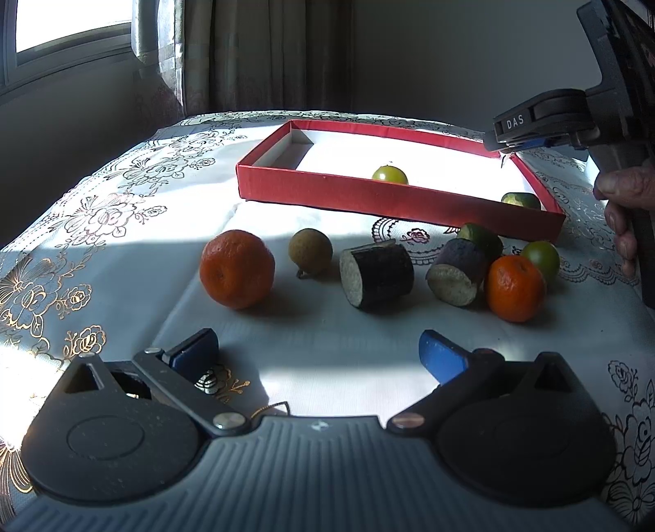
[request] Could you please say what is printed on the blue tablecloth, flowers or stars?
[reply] Flowers, but the cloth is mostly white or silvery, not blue.
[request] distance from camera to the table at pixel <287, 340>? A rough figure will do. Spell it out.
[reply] sixteen centimetres
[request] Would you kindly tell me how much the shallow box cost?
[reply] Sorry, the photo can't show its price.
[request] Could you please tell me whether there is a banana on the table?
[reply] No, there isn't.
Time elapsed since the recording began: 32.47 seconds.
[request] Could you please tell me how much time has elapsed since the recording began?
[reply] The elapsed time since the recording began is 32.47 seconds.
